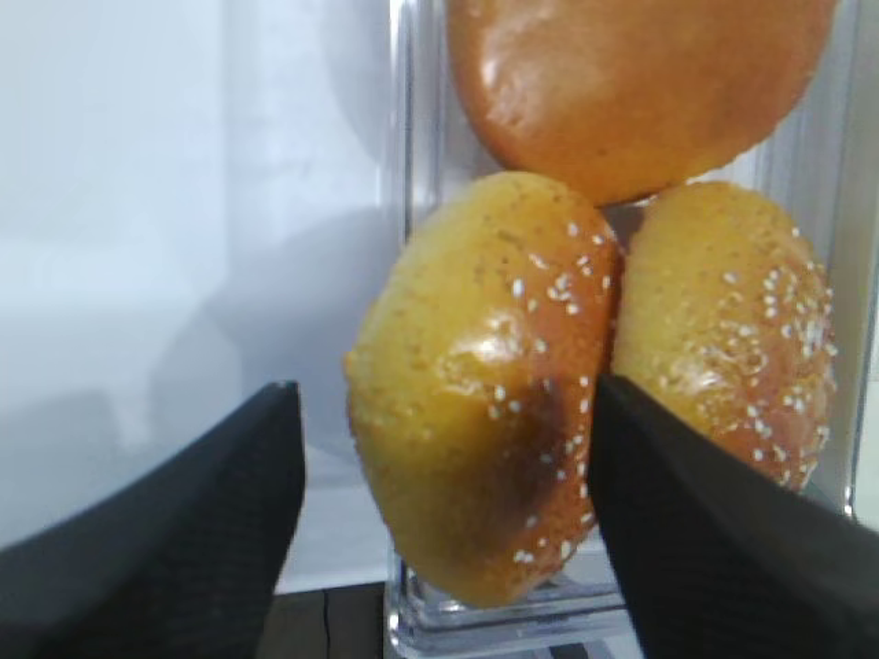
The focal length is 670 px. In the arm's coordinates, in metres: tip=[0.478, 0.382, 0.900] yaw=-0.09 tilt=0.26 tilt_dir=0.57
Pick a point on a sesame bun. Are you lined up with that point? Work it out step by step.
Sesame bun: pixel (481, 386)
Spot straight below the gripper: (446, 455)
Gap right in the picture ≈ 0.006 m
Gap up in the picture ≈ 0.014 m
Picture right, in the arm's axes = (cos(yaw), sin(yaw)) = (cos(-0.09), sin(-0.09)) = (0.996, -0.090)
Picture up, in the arm's axes = (-sin(yaw), cos(yaw)) = (0.090, 0.996)
Move = gap right · picture right + gap up · picture up = 0.006 · (0.996, -0.090) + 0.014 · (0.090, 0.996) = (0.007, 0.013) m
Goal = tip + move = (0.478, 0.382) + (0.007, 0.013) = (0.485, 0.395) m
Distance to move = √(0.007² + 0.013²) = 0.015 m
Lined up (within 0.02 m)? 0.015 < 0.02, so yes
